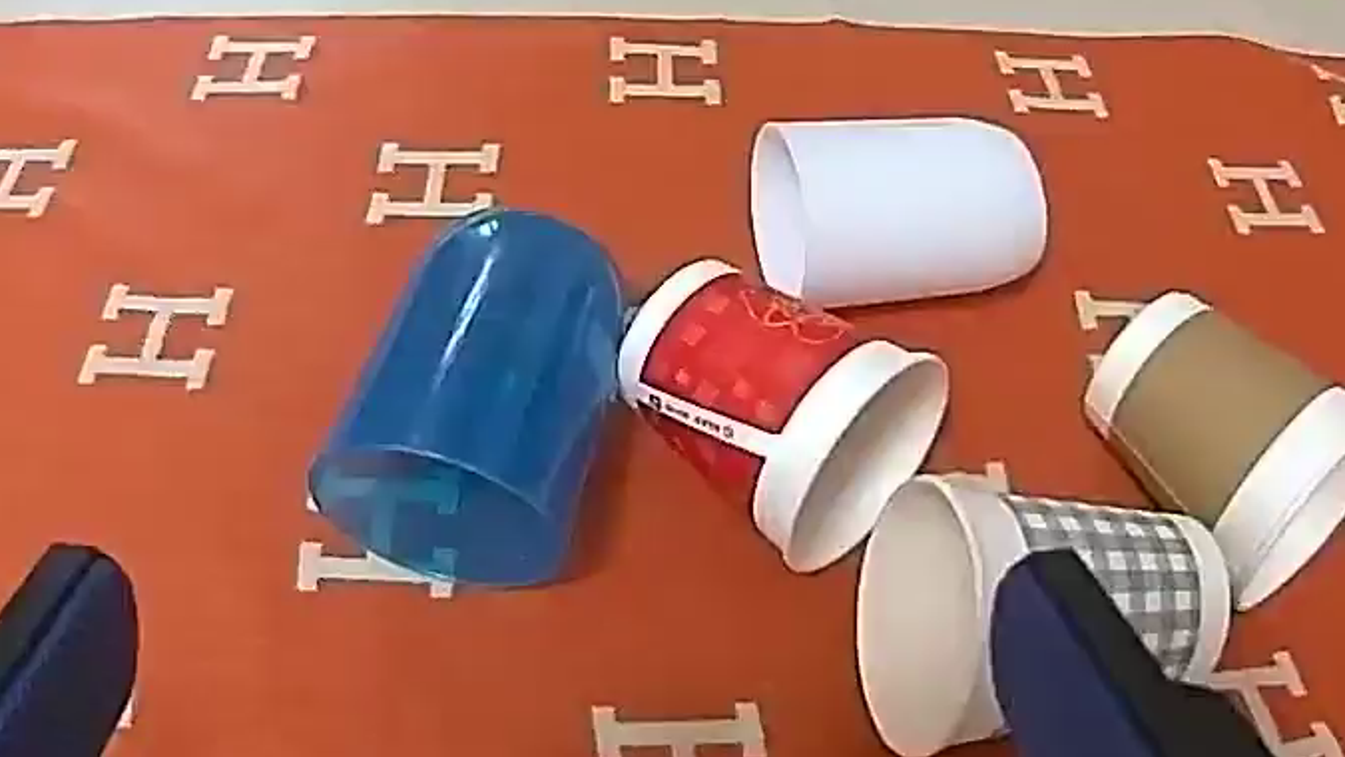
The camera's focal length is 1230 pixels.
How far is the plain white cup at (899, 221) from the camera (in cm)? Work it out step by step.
Real size ≈ 6.2 cm
Endpoints: (896, 121), (902, 300)
Size in the image = √((902 - 896)² + (300 - 121)²) = 179 px
Distance from the camera = focal length · real size / size in the image = 1230 · 6.2 / 179 = 42.6 cm
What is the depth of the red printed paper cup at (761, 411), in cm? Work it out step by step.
Real size ≈ 6.1 cm
Endpoints: (699, 472), (851, 325)
Size in the image = √((851 - 699)² + (472 - 325)²) = 211 px
Distance from the camera = focal length · real size / size in the image = 1230 · 6.1 / 211 = 35.6 cm
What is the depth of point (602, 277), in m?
0.385
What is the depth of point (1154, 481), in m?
0.353
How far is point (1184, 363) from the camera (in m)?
0.349
